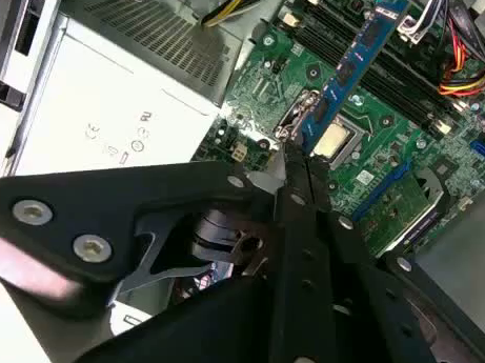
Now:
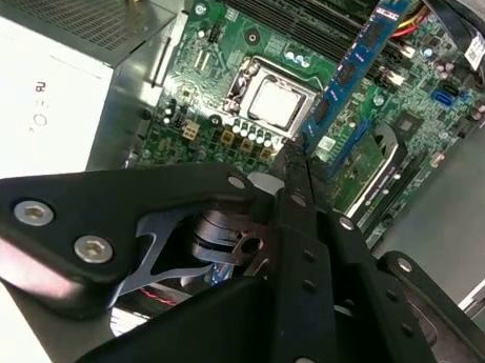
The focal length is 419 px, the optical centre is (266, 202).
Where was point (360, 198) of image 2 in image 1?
[400, 237]
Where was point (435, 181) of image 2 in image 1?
[460, 223]
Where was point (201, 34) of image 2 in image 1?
[267, 64]
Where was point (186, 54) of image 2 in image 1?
[247, 80]
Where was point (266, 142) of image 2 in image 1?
hidden
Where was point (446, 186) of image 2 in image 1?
[473, 230]
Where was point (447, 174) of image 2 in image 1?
[473, 218]
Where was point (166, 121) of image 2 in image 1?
[218, 141]
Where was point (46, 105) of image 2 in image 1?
[147, 134]
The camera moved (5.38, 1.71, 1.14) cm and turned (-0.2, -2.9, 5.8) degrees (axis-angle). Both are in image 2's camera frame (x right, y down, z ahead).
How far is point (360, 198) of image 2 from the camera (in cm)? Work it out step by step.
Same point in image 1: (400, 237)
Lens distortion: small
Corrected for the turn = (400, 237) rotated by (0.2, 2.9, -5.8) degrees = (427, 221)
Parallax in x = 427 - 360 = 67 px
Pixels from centre = 427 - 266 = 161 px
Depth = (focal length * move right - pixels from centre * move ahead) / parallax = (419 * 5.38 - 161 * 1.14) / 67 = (2254.22 - 183.54) / 67 = 2070.68 / 67 = 30.9 cm
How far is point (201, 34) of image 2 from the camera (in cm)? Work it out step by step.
Same point in image 1: (267, 64)
Lens distortion: small
Corrected for the turn = (267, 64) rotated by (0.2, 2.9, -5.8) degrees = (274, 62)
Parallax in x = 274 - 201 = 73 px
Pixels from centre = 274 - 266 = 8 px
Depth = (focal length * move right - pixels from centre * move ahead) / parallax = (419 * 5.38 - 8 * 1.14) / 73 = (2254.22 - 9.12) / 73 = 2245.1 / 73 = 30.8 cm
